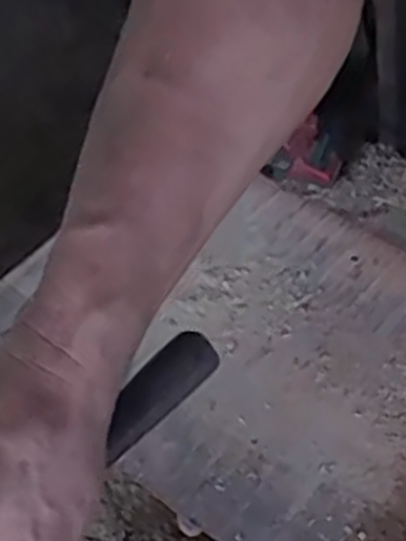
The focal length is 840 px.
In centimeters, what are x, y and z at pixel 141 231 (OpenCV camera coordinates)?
(-2.2, -1.4, 30.7)

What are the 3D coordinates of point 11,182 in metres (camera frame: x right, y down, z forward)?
(-0.304, -0.137, 1.364)

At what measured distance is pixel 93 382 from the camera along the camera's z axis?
0.288 meters

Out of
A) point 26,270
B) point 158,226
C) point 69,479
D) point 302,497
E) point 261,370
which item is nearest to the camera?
point 69,479

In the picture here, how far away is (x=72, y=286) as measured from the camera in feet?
0.977

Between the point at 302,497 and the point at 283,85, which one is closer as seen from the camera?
the point at 283,85

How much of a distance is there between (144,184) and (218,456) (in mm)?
206

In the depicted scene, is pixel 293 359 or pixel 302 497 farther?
pixel 293 359

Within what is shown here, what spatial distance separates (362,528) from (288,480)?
4.8cm

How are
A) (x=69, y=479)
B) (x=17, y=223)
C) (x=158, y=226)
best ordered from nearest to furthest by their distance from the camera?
(x=69, y=479), (x=158, y=226), (x=17, y=223)

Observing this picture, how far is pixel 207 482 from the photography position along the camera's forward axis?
1.486ft

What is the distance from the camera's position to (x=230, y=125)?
33.0 cm

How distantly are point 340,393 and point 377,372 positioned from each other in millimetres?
28

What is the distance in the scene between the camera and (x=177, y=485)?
451 millimetres

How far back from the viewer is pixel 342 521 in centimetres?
43.6

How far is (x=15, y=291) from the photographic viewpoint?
0.554 meters

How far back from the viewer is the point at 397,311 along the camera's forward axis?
1.745 feet

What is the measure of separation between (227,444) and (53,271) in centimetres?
20.1

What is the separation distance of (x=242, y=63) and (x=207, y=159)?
40 mm

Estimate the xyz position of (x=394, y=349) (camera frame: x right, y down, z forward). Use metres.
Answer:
(0.119, 0.049, 0.511)

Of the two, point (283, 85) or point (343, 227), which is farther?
point (343, 227)

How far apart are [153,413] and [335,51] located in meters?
0.170

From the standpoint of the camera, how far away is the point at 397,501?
1.456 ft
